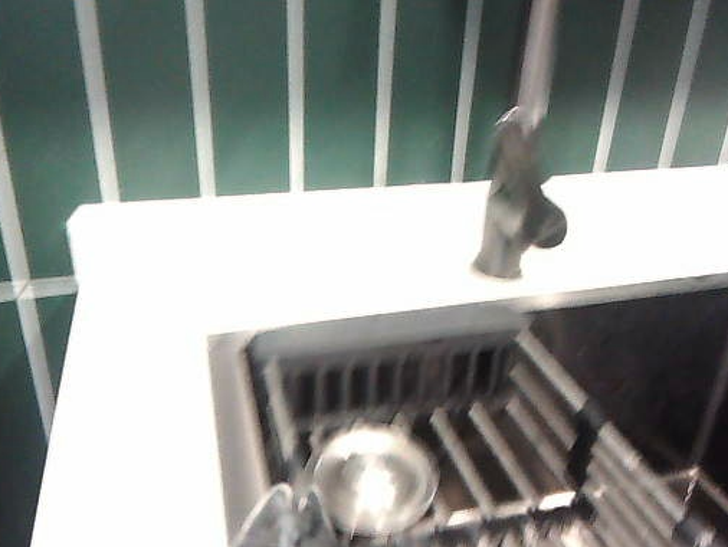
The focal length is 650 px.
Guess how far the spot at (487, 75) is from the lens.
Approx. 57.8 centimetres.

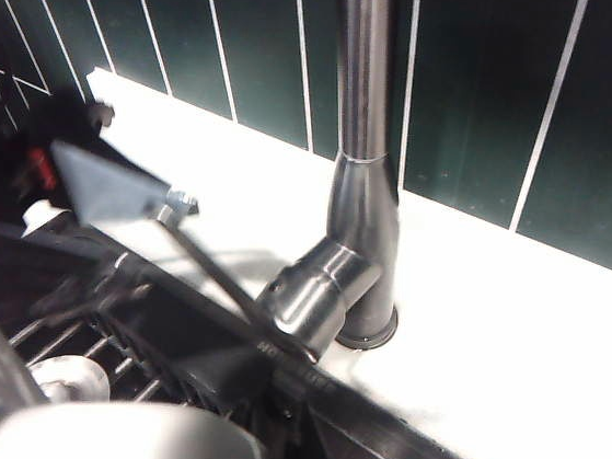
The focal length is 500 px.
Guess how far the spot at (586, 70) is from the lens.
Approx. 22.5 centimetres.

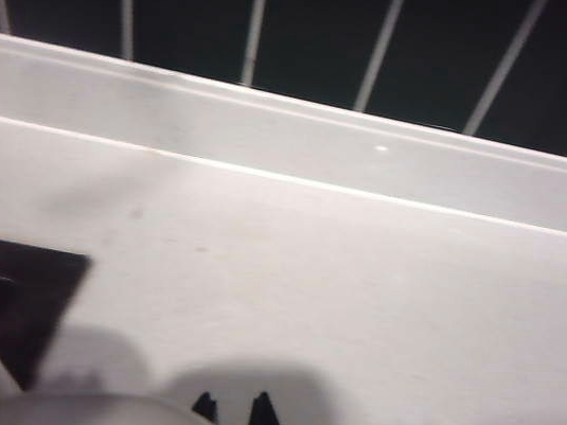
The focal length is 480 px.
Guess how far the spot at (526, 166) is from the lens.
Approx. 32.5 centimetres.

